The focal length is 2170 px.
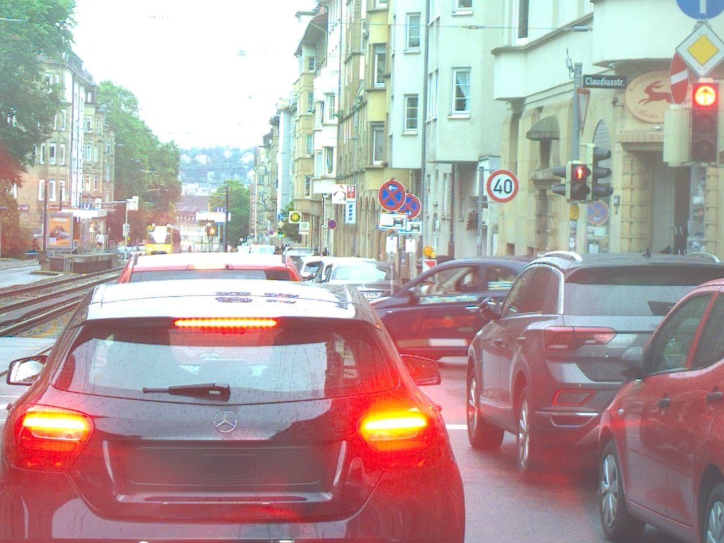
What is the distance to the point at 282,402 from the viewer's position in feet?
25.0

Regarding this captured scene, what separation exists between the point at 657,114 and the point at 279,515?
28.3m

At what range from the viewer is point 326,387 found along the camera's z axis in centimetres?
766

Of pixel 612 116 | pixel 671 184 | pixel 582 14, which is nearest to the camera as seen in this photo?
pixel 671 184

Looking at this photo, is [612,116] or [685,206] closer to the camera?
[685,206]

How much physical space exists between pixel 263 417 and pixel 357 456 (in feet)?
1.20

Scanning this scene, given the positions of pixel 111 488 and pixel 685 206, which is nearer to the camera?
pixel 111 488

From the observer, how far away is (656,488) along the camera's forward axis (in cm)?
1110

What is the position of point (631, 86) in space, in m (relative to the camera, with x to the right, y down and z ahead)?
(4.00, -2.73, 32.46)

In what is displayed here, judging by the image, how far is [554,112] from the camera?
154ft

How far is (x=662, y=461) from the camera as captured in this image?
1086cm

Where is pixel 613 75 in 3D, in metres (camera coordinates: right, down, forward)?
(4.53, -3.51, 39.36)

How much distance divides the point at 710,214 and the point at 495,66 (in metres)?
18.4

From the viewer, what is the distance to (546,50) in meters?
48.0

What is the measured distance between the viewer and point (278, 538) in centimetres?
755

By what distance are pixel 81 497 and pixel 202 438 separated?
47cm

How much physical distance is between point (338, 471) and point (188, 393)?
591 millimetres

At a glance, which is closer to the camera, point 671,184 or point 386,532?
point 386,532

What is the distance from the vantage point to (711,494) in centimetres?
975

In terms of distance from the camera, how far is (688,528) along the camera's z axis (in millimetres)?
9953

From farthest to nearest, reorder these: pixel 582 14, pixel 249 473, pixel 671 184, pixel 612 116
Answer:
1. pixel 582 14
2. pixel 612 116
3. pixel 671 184
4. pixel 249 473

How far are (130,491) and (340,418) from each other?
0.78 meters

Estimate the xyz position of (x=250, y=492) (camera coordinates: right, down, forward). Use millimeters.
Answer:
(-390, 768, 7565)
